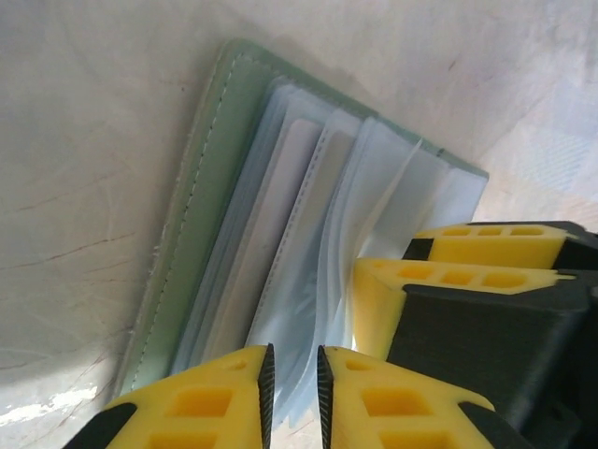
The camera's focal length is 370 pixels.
depth of the point at <467, 334>
[cm]
=> 8.7 centimeters.
Does the point at <591, 214> or the point at <26, 237> sit farther from the camera?
=> The point at <591, 214>.
What is the distance between the camera and the point at <71, 237>? [cm]
=> 7.3 centimeters.
dist the point at <50, 178> to the point at <557, 187>? [cm]
=> 33.3 centimeters.
Distance to the point at <557, 187> exceeds distance to the point at <100, 384> by how much? [cm]
=> 19.2 centimeters.
please estimate depth for the point at <50, 178>
[cm]
=> 6.6 centimeters.
